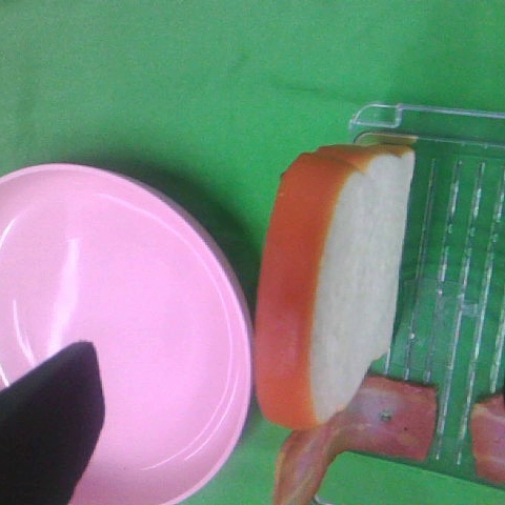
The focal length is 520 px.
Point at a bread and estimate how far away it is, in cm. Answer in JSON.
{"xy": [341, 278], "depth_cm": 16.8}
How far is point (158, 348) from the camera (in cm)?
31.5
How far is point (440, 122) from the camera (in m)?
0.265
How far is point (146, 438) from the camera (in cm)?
32.2
